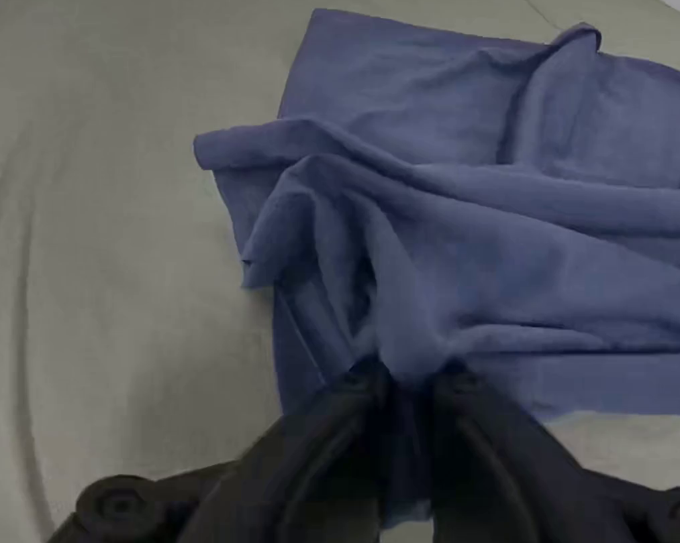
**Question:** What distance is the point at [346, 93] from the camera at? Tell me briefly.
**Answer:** Maybe 19.0 cm.

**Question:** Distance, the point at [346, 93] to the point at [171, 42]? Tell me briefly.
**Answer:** Approximately 13.9 cm.

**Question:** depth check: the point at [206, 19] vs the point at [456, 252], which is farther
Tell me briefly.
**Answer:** the point at [206, 19]

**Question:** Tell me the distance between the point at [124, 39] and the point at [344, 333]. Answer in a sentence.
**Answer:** I get 26.2 cm.

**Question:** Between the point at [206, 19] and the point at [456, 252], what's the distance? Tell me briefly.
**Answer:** Approximately 24.9 cm.

